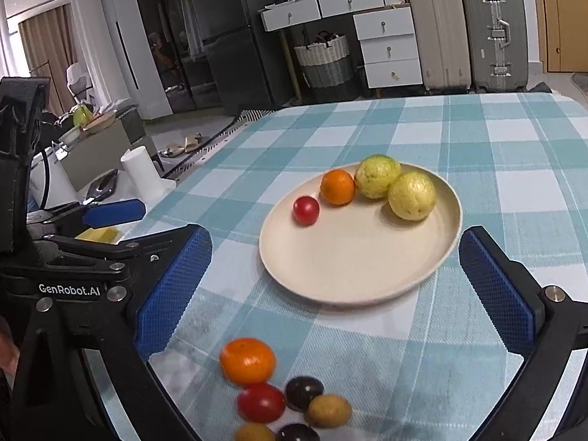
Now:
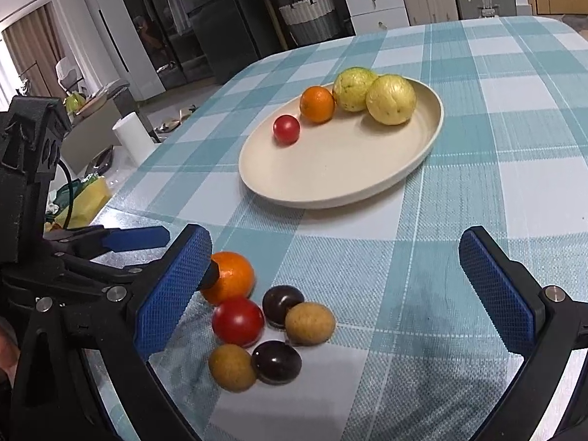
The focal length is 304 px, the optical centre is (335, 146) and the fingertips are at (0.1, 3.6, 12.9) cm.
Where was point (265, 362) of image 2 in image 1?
out of view
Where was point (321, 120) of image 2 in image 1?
[341, 203]
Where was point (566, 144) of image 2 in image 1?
[570, 251]
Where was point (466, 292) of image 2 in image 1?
[466, 390]
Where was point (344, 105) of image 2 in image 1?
[365, 193]
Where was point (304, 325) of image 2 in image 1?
[326, 415]
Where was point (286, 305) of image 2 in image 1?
[308, 394]
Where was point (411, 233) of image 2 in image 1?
[423, 334]
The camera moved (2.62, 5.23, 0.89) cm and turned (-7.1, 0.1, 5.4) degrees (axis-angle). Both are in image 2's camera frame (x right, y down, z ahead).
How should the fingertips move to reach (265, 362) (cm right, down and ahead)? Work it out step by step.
Same point in image 1: out of view, so can't triangulate
Depth ≈ 12.9 cm
Right of the camera ≈ -3.8 cm
Down from the camera ≈ 11.6 cm
From the fingertips = (right, down, depth) - fingertips = (-3.8, 11.6, 12.9) - (0.1, 3.6, 12.9) = (-3.9, 8.0, 0.0) cm
Would the fingertips close on that exact spot? no
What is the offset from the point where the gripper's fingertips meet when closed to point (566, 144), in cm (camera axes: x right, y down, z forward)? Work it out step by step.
Same point in image 1: (570, 251)
Lens distortion: too large to triangulate
Depth ≈ 21.0 cm
Right of the camera ≈ 20.2 cm
Down from the camera ≈ -0.1 cm
From the fingertips = (right, down, depth) - fingertips = (20.2, -0.1, 21.0) - (0.1, 3.6, 12.9) = (20.1, -3.7, 8.1) cm
Would the fingertips close on that exact spot? no
